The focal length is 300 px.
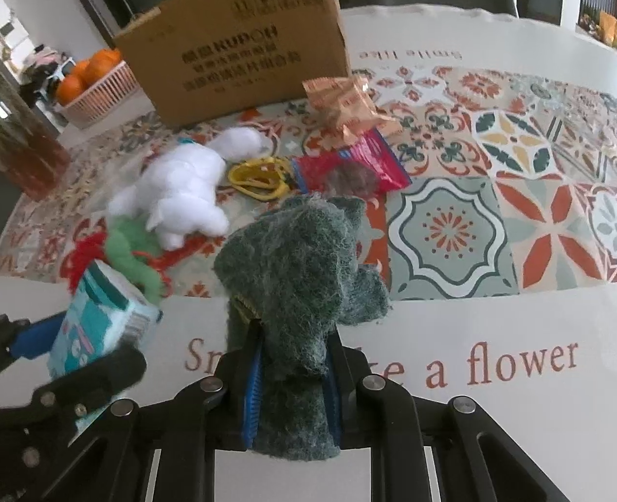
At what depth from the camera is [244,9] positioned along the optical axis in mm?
206

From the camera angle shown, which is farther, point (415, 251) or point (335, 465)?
point (415, 251)

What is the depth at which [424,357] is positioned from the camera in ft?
0.532

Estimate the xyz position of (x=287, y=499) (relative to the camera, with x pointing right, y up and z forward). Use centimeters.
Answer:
(-1.0, -14.9, 13.4)

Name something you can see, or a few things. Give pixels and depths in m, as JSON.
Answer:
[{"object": "fuzzy dark green glove", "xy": [305, 264], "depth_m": 0.095}, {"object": "red bag", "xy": [349, 172], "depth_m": 0.208}]

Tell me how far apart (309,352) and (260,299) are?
1.40 inches

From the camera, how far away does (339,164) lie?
0.209m

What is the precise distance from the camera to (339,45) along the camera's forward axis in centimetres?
24.5

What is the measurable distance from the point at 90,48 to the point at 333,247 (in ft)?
6.634

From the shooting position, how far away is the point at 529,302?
159mm

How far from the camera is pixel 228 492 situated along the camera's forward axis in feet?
0.461

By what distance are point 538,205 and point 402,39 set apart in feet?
1.064

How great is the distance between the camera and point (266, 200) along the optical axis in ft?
0.778

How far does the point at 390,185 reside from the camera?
21.0cm

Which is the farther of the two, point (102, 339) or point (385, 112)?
point (385, 112)

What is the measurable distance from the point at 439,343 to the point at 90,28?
2.020 metres

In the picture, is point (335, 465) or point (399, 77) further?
point (399, 77)

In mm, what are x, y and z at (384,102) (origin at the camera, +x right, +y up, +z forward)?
(80, 153, 278)
